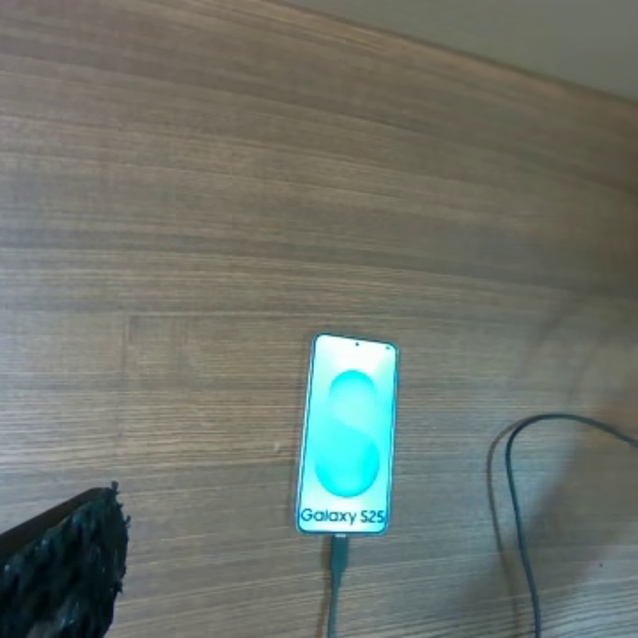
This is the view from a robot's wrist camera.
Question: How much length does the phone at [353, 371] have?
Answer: 145 millimeters

